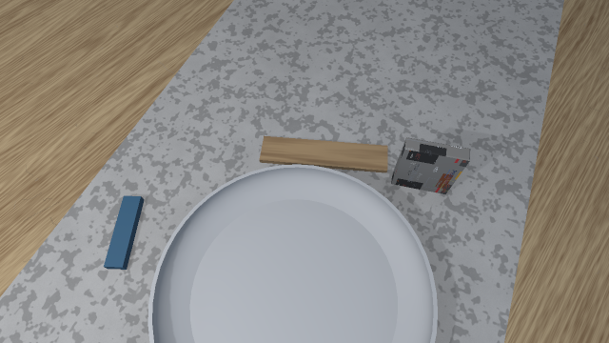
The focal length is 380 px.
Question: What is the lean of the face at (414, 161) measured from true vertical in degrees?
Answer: 0

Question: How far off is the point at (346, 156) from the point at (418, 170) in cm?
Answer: 7

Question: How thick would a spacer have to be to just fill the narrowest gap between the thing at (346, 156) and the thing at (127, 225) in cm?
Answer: 11

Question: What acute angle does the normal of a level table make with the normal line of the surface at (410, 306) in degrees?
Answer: 26

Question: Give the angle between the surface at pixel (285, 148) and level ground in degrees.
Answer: 0

